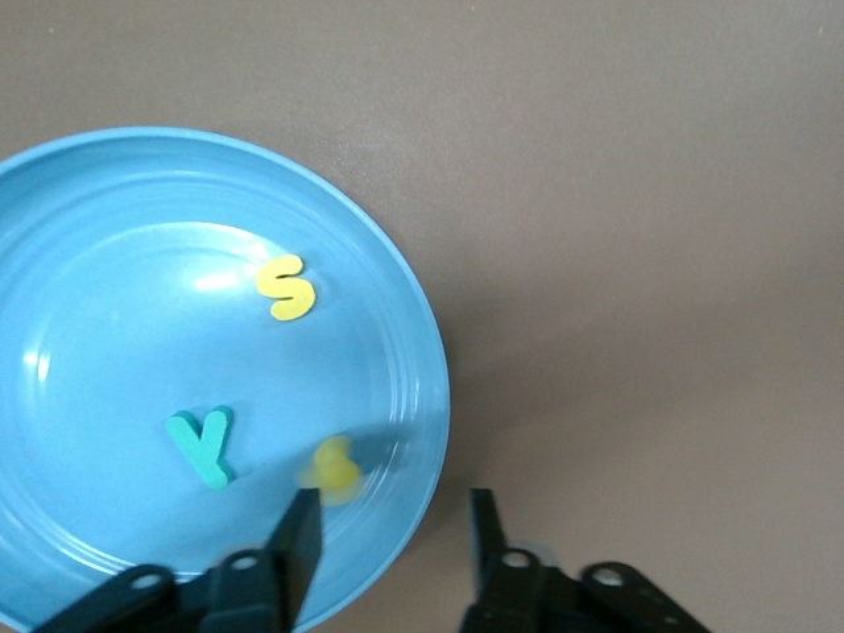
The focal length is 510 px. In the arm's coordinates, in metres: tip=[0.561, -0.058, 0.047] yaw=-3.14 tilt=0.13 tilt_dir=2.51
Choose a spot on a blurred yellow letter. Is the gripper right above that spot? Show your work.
Blurred yellow letter: at (336, 470)
Where the gripper would land: (389, 462)
Offset right in the picture ≈ -0.021 m
Offset up in the picture ≈ -0.004 m
Picture right, in the arm's axes = (cos(yaw), sin(yaw)) = (cos(-3.14), sin(-3.14)) = (-1.000, -0.002)
Picture up, in the arm's axes = (-sin(yaw), cos(yaw)) = (0.002, -1.000)
Move = offset right × picture right + offset up × picture up = -0.021 × (-1.000, -0.002) + (-0.004) × (0.002, -1.000) = (0.021, 0.004) m
New position = tip + move = (0.561, -0.058) + (0.021, 0.004) = (0.582, -0.054) m
Length of the move = √(0.021² + 0.004²) = 0.021 m
Lined up (within 0.02 m)? 0.021 ≥ 0.02, so no
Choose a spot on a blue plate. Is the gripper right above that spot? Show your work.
Blue plate: at (79, 238)
Where the gripper would land: (389, 462)
Offset right in the picture ≈ -0.110 m
Offset up in the picture ≈ 0.091 m
Picture right, in the arm's axes = (cos(yaw), sin(yaw)) = (cos(-3.14), sin(-3.14)) = (-1.000, -0.002)
Picture up, in the arm's axes = (-sin(yaw), cos(yaw)) = (0.002, -1.000)
Move = offset right × picture right + offset up × picture up = -0.110 × (-1.000, -0.002) + 0.091 × (0.002, -1.000) = (0.110, -0.091) m
New position = tip + move = (0.561, -0.058) + (0.110, -0.091) = (0.671, -0.149) m
Length of the move = √(0.110² + (-0.091)²) = 0.143 m
Lined up (within 0.02 m)? 0.143 ≥ 0.02, so no
